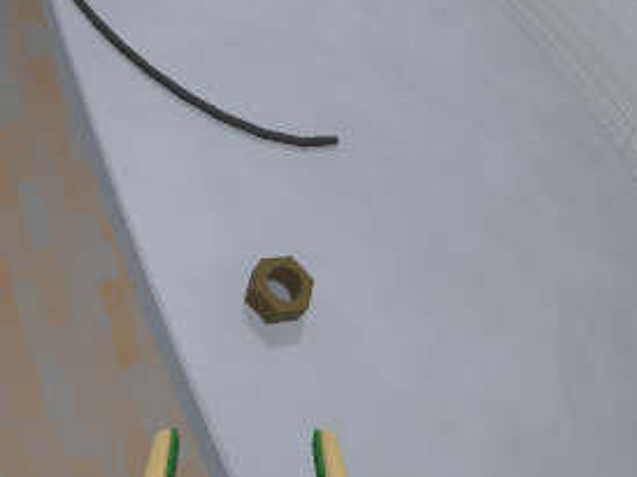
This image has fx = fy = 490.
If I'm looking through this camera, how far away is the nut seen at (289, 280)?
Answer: 21.9 centimetres
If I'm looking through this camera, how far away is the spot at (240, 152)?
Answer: 25.7 centimetres
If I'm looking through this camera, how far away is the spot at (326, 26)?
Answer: 37.9 centimetres
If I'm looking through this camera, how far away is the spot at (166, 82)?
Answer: 25.6 centimetres
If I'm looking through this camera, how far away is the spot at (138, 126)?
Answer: 23.7 centimetres
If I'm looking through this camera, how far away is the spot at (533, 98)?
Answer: 51.1 centimetres
